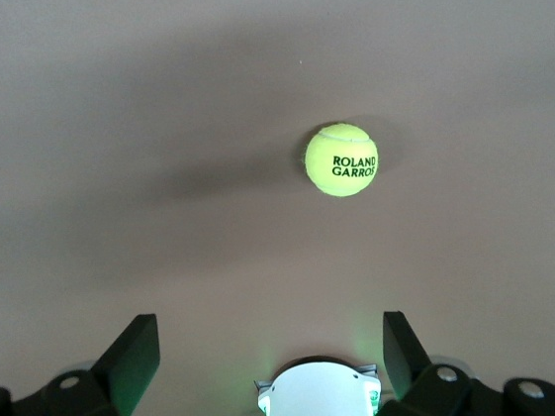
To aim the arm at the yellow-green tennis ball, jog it 0.053 meters to the right and 0.057 meters up.
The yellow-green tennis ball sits 0.332 meters from the camera.
